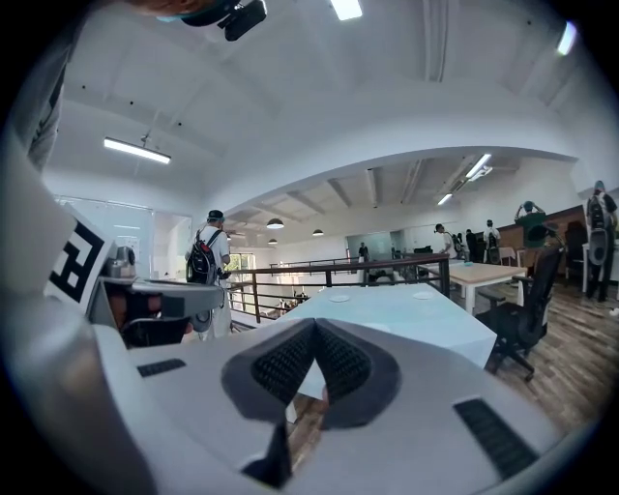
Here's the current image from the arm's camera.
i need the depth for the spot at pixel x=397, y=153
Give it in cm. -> around 134.4 cm
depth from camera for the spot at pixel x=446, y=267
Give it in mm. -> around 1166 mm
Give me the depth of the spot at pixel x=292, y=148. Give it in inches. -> around 78.7 in
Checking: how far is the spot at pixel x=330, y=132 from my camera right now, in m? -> around 1.735 m
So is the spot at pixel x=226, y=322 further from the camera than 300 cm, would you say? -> no
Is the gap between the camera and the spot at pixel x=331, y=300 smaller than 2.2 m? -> yes
